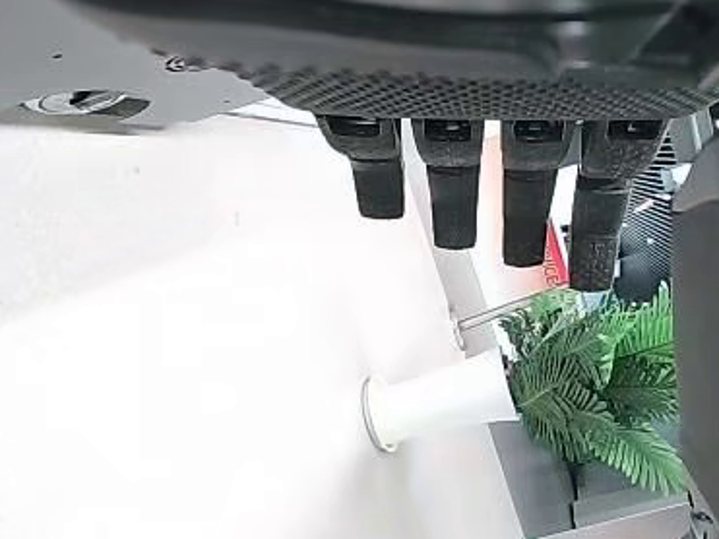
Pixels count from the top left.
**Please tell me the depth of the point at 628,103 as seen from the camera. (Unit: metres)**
0.066 metres

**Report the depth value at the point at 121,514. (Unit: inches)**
35.9 inches

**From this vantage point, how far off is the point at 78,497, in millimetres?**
869 millimetres

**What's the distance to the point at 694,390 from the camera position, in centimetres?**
8.8 centimetres

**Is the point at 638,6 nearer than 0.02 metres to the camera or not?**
No

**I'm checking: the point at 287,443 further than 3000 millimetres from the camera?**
No

